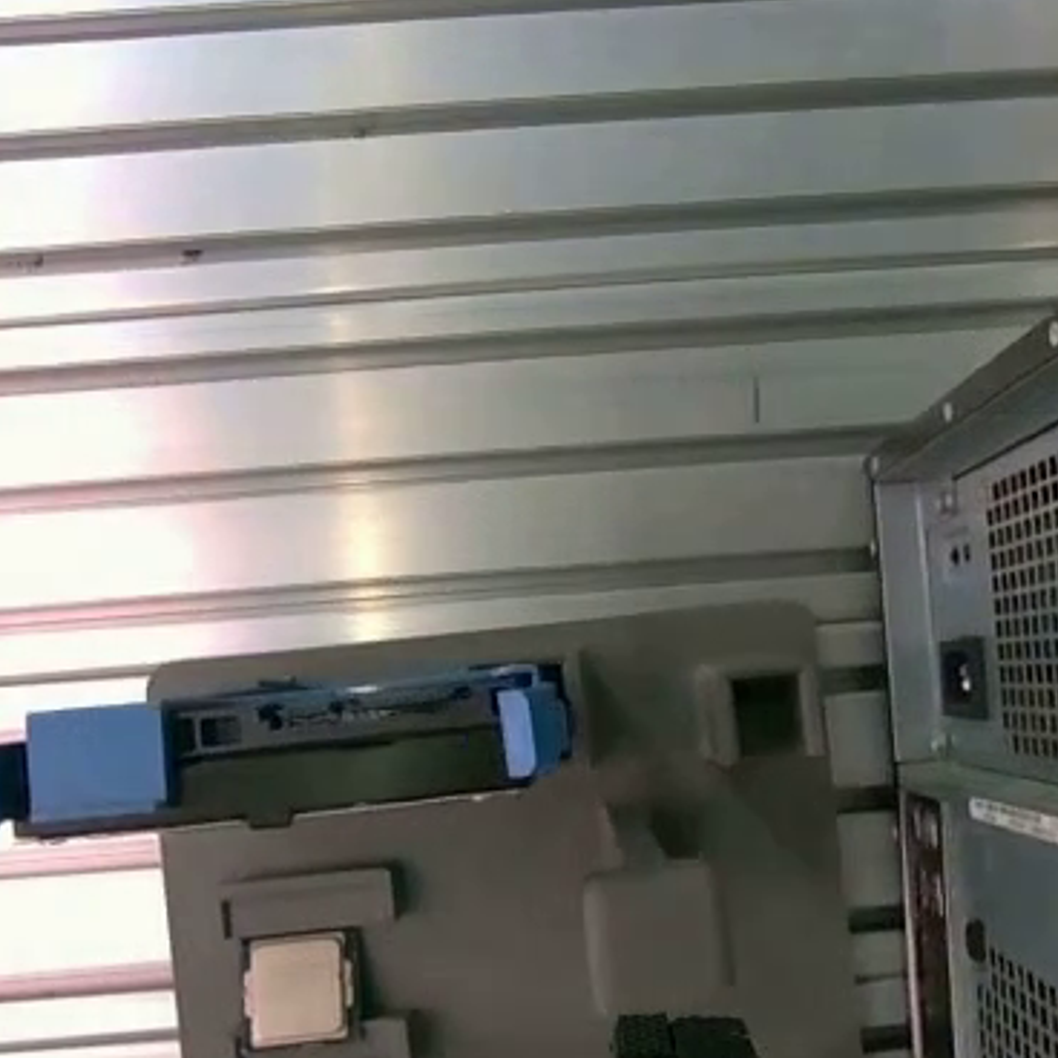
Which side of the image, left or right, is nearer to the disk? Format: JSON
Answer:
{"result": "left"}
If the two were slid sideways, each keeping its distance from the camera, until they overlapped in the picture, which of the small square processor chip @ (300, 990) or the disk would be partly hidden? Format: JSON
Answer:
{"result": "the small square processor chip"}
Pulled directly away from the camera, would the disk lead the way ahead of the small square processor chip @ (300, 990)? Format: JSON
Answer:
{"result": "no"}
